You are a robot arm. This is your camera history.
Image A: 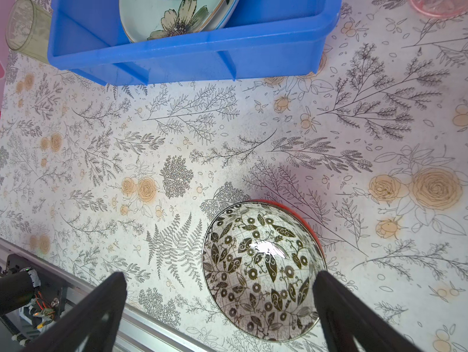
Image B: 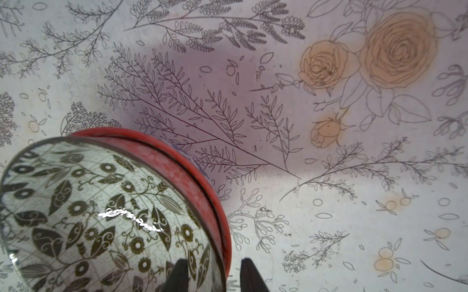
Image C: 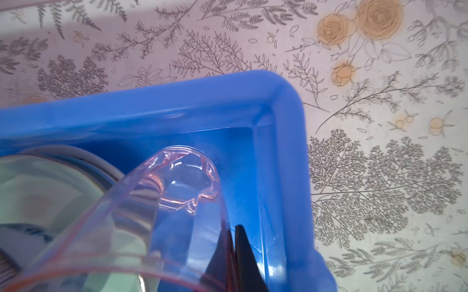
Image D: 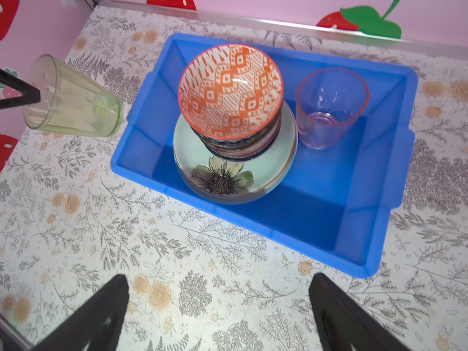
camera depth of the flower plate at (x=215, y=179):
325 mm
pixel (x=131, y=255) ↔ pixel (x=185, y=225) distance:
114 mm
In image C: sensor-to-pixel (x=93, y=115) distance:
71 mm
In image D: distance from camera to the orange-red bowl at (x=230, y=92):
274 mm
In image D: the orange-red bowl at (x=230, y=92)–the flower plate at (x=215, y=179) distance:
126 mm
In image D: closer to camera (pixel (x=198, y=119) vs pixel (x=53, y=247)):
Pixel (x=198, y=119)
